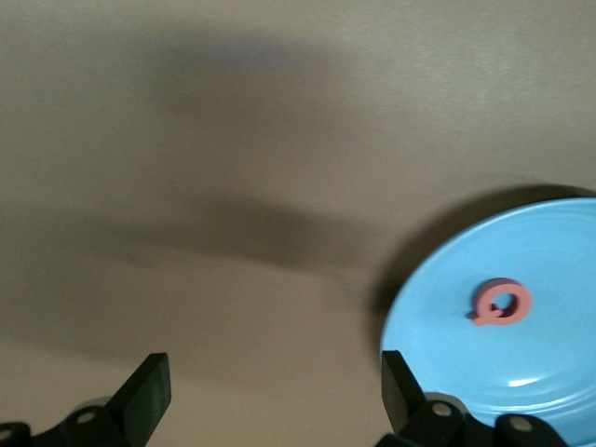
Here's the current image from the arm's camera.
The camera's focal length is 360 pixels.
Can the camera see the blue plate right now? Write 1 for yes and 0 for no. 1
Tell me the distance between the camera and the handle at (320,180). not in this picture
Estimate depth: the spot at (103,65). 19.7 cm
